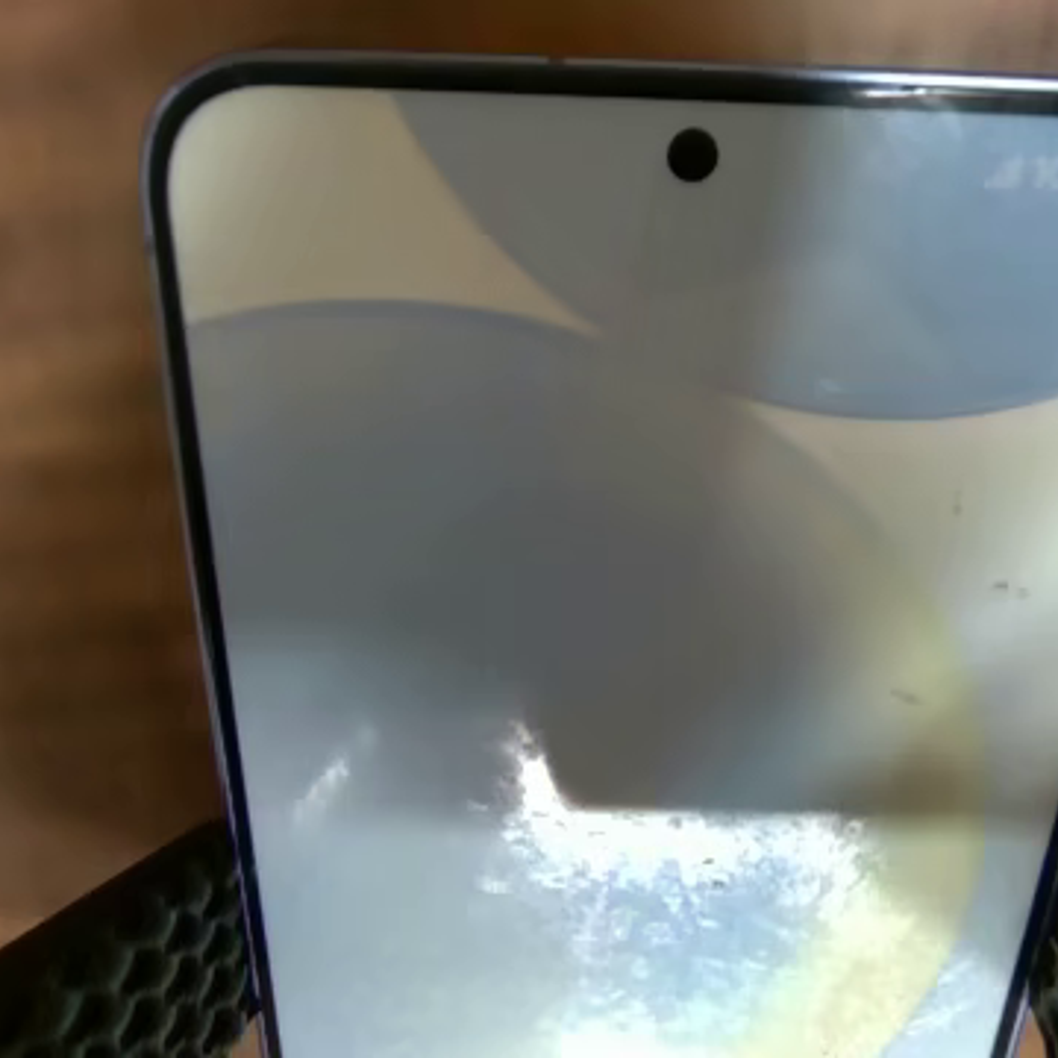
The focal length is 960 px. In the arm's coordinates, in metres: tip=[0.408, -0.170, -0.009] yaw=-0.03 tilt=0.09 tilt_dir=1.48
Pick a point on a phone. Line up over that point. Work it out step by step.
Phone: pixel (683, 357)
Spot straight below the gripper: (601, 868)
Offset right in the image: about 0.005 m
Offset up in the image: about 0.053 m
Image right, in the arm's axes = (cos(yaw), sin(yaw)) = (cos(-0.03), sin(-0.03)) = (1.000, -0.030)
Image up, in the arm's axes = (-sin(yaw), cos(yaw)) = (0.030, 1.000)
Move = offset right * image right + offset up * image up = 0.005 * (1.000, -0.030) + 0.053 * (0.030, 1.000) = (0.007, 0.053) m
Target = tip + move = (0.408, -0.170) + (0.007, 0.053) = (0.415, -0.117) m
Distance to move = sqrt(0.007^2 + 0.053^2) = 0.053 m
Already lined up (within 0.02 m)? 0.053 >= 0.02, so no
